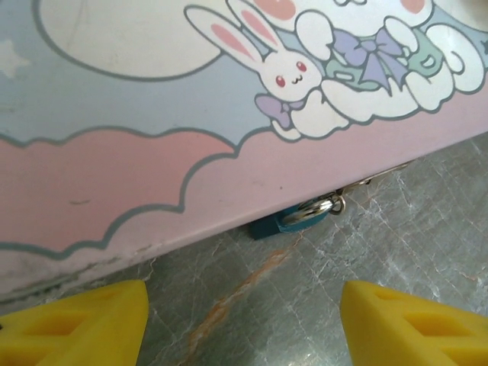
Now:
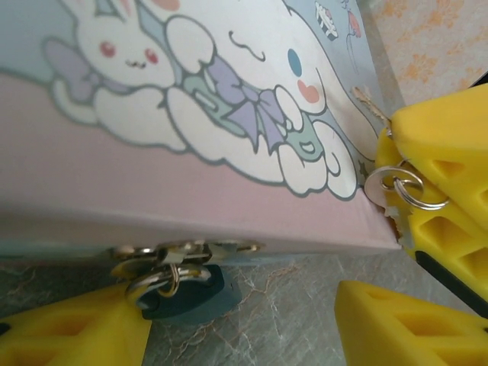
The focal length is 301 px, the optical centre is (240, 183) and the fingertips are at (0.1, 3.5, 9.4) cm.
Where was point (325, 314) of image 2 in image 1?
[458, 191]
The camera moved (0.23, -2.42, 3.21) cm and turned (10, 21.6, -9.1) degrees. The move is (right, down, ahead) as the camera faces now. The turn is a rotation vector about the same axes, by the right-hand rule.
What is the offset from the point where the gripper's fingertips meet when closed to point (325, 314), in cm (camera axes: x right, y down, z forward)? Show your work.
Same point in image 1: (458, 191)
Lens distortion: small
Corrected for the turn = (458, 191) rotated by (-10, -21.6, 9.1) degrees = (313, 261)
Shift in y = 261 − 314 = -53 px
Pixels from centre = 261 − 183 = 78 px
Depth = (focal length × move down − pixels from centre × move ahead) ÷ shift = (301 × (-2.42) − 78 × 3.21) ÷ (-53) = (-728.42 − 250.38) ÷ (-53) = -978.8 ÷ (-53) = 18.5 cm
Right of the camera = (x − centre x) × depth ÷ focal length = (325 − 240) × 18.5 ÷ 301 = 5.2 cm
Down from the camera = (y − centre y) × depth ÷ focal length = (314 − 183) × 18.5 ÷ 301 = 8.1 cm
From the fingertips = (right, down, depth) − fingertips = (5.2, 8.1, 18.5) − (0.1, 3.5, 9.4) = (5.1, 4.6, 9.1) cm
If I closed now, would that point be between the fingertips? no
